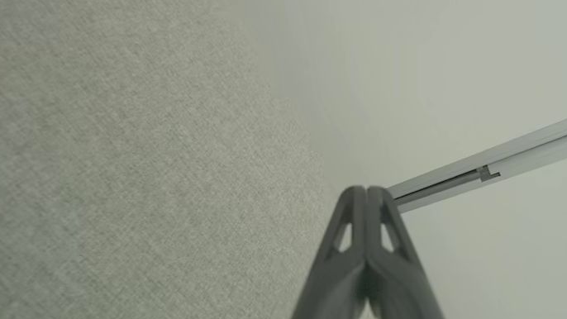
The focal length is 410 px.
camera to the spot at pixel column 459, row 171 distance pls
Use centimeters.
68 centimeters
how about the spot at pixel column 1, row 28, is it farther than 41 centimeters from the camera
no
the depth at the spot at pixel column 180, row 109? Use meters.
0.25 meters
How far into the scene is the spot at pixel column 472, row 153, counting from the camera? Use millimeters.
654 millimeters
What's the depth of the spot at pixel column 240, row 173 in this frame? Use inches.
11 inches
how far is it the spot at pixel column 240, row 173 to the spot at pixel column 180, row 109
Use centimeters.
5 centimeters
